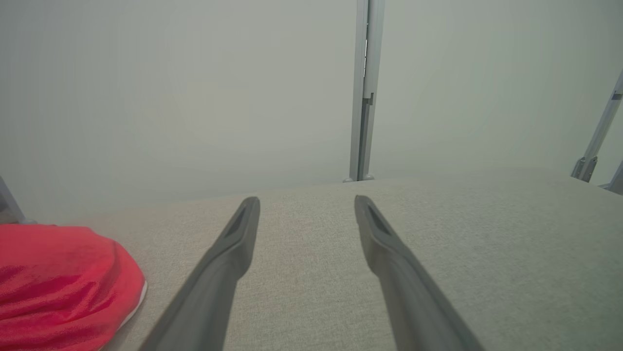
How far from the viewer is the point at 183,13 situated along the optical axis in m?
0.52

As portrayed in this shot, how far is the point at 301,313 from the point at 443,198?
0.995 feet

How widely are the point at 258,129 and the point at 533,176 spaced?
65.2 centimetres

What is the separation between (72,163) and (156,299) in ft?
2.04

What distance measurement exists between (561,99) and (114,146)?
142.7 centimetres

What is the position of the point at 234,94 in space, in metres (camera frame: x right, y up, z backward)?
(-0.199, 0.238, -0.614)

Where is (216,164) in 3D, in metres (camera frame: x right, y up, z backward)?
(-0.272, 0.065, -0.684)

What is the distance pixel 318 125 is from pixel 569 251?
57.4 centimetres

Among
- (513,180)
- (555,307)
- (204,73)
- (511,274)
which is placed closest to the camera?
(555,307)

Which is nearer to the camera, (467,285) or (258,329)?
(258,329)

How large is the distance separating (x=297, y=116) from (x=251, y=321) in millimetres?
560

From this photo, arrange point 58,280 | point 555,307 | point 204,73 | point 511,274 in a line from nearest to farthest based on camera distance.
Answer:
point 58,280, point 555,307, point 511,274, point 204,73

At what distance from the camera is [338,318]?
212 mm

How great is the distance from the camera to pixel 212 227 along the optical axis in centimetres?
34.5

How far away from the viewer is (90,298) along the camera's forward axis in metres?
0.19

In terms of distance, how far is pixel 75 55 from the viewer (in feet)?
1.65

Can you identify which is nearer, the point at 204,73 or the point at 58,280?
the point at 58,280

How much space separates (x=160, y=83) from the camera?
568mm

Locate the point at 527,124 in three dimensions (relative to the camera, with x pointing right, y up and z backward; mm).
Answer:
(771, 225, -826)

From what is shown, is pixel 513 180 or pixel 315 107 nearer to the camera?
pixel 513 180

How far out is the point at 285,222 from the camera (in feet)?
1.14

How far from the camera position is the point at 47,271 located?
0.18 meters

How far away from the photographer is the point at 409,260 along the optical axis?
72 mm
